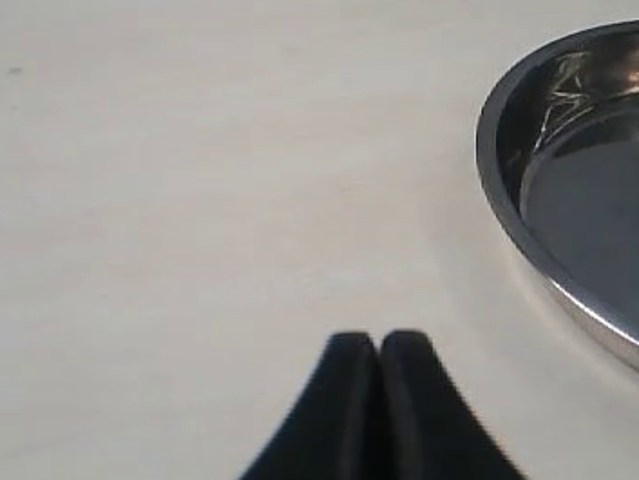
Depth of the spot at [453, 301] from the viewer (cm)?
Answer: 35.3 cm
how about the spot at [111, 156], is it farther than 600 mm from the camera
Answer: no
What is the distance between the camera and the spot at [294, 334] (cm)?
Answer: 34.2 cm
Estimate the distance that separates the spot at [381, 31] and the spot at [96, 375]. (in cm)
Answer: 26.8 cm
